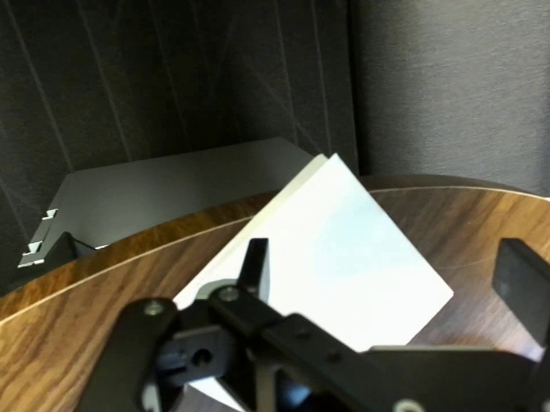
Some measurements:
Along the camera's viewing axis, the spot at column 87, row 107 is 1034 mm out.
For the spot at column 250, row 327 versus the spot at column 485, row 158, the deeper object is the spot at column 485, row 158.
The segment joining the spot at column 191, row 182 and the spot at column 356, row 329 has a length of 700 mm.
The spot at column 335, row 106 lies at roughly 1190 mm from the camera.
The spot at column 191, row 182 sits 874 mm from the camera.
